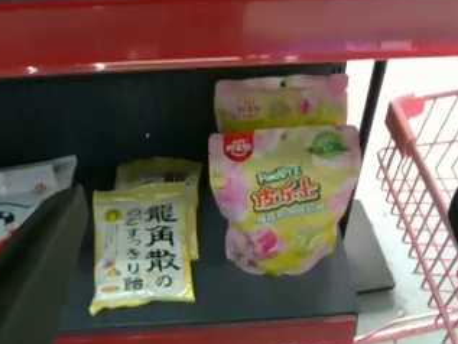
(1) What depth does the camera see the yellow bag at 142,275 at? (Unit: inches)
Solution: 24.3 inches
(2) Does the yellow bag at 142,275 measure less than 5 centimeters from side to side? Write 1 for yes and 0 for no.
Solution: 0
